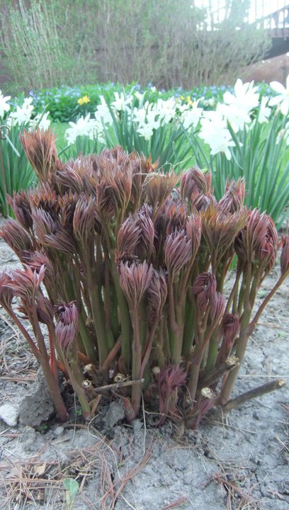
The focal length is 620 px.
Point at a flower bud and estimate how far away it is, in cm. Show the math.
Location: (205, 289)
Endpoints: (202, 310), (207, 273)
Size in the image = sqrt((207 - 202)^2 + (310 - 273)^2) = 37 px
Actual size ≈ 3.9 cm
Distance = focal length * actual size / size in the image = 620 * 3.9 / 37 = 65.4 cm
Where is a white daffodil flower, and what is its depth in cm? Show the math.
Location: (216, 134)
Endpoints: (206, 112), (228, 159)
Size in the image = sqrt((228 - 206)^2 + (159 - 112)^2) = 52 px
Actual size ≈ 8.9 cm
Distance = focal length * actual size / size in the image = 620 * 8.9 / 52 = 106.1 cm
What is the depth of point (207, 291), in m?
0.638
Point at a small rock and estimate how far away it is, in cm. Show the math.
Location: (36, 403)
Endpoints: (30, 426), (42, 372)
Size in the image = sqrt((42 - 30)^2 + (426 - 372)^2) = 55 px
Actual size ≈ 6.7 cm
Distance = focal length * actual size / size in the image = 620 * 6.7 / 55 = 75.5 cm
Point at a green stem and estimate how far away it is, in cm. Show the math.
Location: (137, 359)
Endpoints: (137, 304), (137, 414)
Size in the image = 414 - 304 = 110 px
Actual size ≈ 12.1 cm
Distance = focal length * actual size / size in the image = 620 * 12.1 / 110 = 68.2 cm
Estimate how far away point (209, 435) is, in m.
0.749
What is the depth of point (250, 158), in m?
1.132
